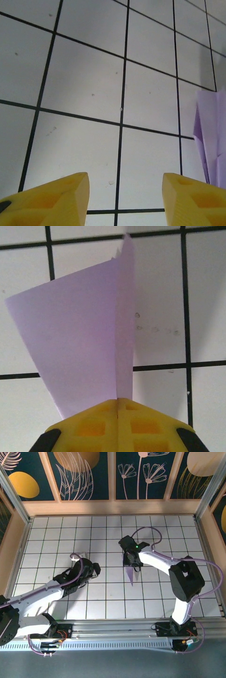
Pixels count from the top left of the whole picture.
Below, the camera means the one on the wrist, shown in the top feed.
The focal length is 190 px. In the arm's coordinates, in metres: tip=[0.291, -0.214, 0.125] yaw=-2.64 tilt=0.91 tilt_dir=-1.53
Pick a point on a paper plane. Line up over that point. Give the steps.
Paper plane: at (215, 136)
Where the gripper would land: (67, 179)
Offset right in the image ~ 0.244 m
Offset up in the image ~ 0.068 m
Image right, in the arm's axes = (cos(yaw), sin(yaw)) = (cos(-2.64), sin(-2.64)) = (-0.877, -0.481)
Image up, in the arm's axes = (-sin(yaw), cos(yaw)) = (0.481, -0.877)
Move = offset right * image right + offset up * image up = 0.244 * (-0.877, -0.481) + 0.068 * (0.481, -0.877) = (-0.181, -0.177) m
New position = tip + move = (0.291, -0.214) + (-0.181, -0.177) = (0.110, -0.391) m
Length of the move = sqrt((-0.181)**2 + (-0.177)**2) = 0.253 m
Lined up to begin with (within 0.02 m)? 0.253 >= 0.02, so no
